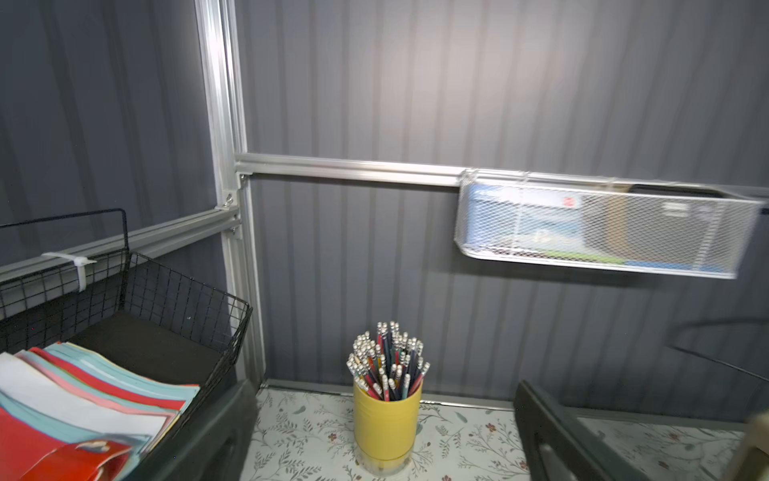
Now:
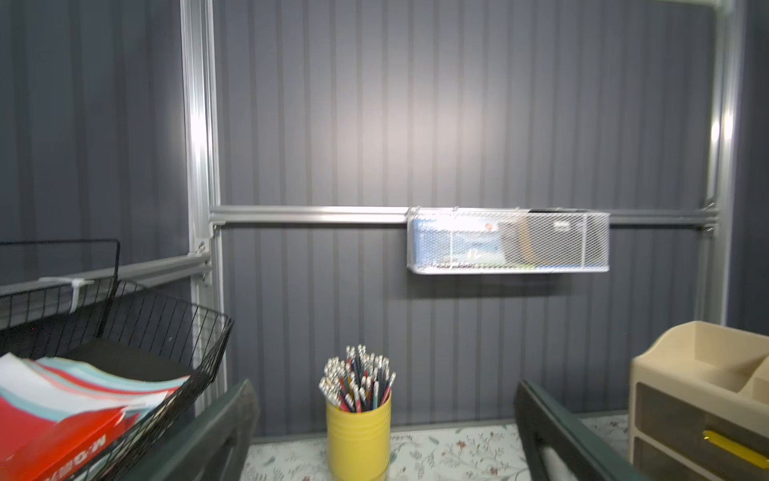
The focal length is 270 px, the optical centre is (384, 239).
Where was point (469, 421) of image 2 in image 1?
[501, 401]
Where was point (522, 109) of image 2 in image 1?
[654, 27]
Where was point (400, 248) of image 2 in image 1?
[448, 216]
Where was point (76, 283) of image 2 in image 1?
[79, 262]
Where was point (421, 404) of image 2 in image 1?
[452, 375]
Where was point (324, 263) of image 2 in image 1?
[359, 225]
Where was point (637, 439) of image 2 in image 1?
out of view
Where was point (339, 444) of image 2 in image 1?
[364, 422]
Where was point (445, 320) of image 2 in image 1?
[491, 298]
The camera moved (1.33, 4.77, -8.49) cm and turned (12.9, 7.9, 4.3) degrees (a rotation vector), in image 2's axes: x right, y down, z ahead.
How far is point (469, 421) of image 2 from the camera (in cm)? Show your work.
In image 1: (501, 401)
Lens distortion: small, but non-square pixels can throw off triangulation
Depth by eye ~ 62.3 cm
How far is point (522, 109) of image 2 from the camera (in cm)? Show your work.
In image 1: (654, 27)
Lens distortion: small, but non-square pixels can throw off triangulation
Depth by eye ~ 58.2 cm
